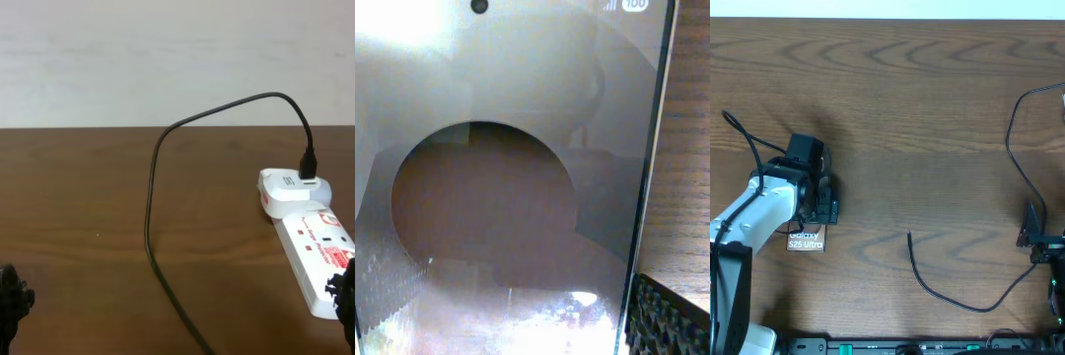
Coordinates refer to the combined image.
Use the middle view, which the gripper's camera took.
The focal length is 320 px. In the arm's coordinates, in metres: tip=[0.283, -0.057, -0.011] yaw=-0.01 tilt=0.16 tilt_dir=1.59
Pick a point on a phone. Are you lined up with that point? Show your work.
Phone: at (496, 197)
Going straight down, the gripper lands at: (495, 291)
Offset right in the picture ≈ 0.000 m
Offset up in the picture ≈ 0.032 m
Picture right, in the arm's axes = (cos(yaw), sin(yaw)) = (cos(-0.01), sin(-0.01)) = (1.000, -0.010)
Picture up, in the arm's axes = (-sin(yaw), cos(yaw)) = (0.010, 1.000)
Move = offset right × picture right + offset up × picture up = 0.000 × (1.000, -0.010) + 0.032 × (0.010, 1.000) = (0.000, 0.032) m
Target = tip + move = (0.283, -0.057) + (0.000, 0.032) = (0.283, -0.025) m
Length of the move = √(0.000² + 0.032²) = 0.032 m
Lined up (within 0.02 m)? 0.032 ≥ 0.02, so no
